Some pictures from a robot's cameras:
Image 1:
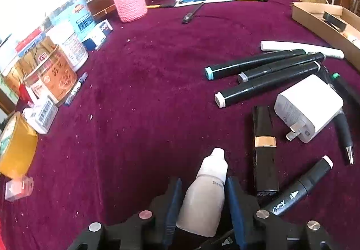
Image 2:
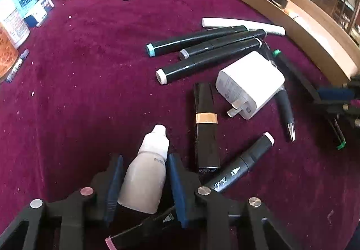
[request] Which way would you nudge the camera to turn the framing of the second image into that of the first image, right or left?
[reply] left
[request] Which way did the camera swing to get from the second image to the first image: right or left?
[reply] left
